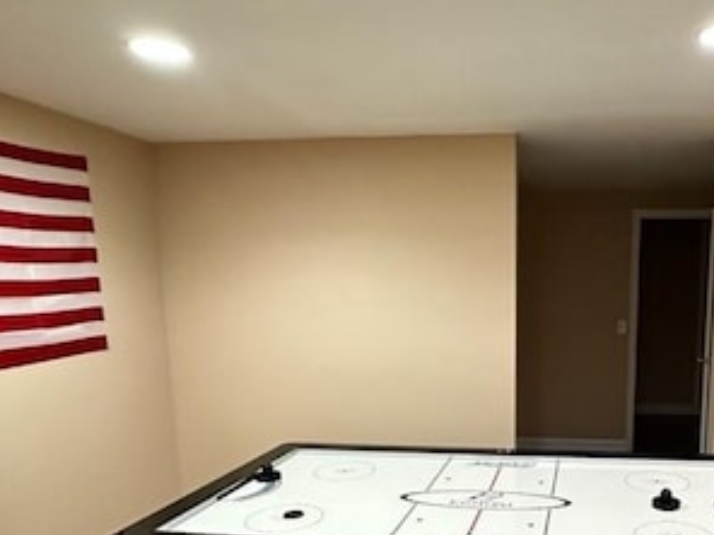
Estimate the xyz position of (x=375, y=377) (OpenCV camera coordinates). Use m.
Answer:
(0.12, 0.59, 3.27)

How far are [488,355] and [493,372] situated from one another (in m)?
0.09

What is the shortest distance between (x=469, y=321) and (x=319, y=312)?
31.4 inches

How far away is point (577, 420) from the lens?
486cm

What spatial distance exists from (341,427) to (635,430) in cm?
347

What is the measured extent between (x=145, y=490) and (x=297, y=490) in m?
1.54

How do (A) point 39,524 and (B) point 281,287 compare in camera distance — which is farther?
(B) point 281,287

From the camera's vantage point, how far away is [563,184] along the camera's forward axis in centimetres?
450

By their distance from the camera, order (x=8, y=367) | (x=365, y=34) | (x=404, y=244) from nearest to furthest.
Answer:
(x=365, y=34)
(x=8, y=367)
(x=404, y=244)

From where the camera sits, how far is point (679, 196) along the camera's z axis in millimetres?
4757

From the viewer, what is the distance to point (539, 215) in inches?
199

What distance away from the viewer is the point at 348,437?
130 inches

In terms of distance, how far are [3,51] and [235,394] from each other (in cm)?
181

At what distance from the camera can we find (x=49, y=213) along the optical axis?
9.88 feet

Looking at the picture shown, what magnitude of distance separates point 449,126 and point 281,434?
1.83 metres

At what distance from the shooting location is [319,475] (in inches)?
89.8

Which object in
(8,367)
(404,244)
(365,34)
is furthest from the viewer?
(404,244)

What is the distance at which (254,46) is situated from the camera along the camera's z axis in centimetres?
215

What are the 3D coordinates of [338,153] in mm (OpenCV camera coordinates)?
(-40, -551, 3363)

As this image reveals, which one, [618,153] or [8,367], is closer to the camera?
[8,367]

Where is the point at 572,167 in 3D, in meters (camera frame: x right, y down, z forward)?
(1.38, -0.63, 3.80)

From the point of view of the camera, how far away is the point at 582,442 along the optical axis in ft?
15.9
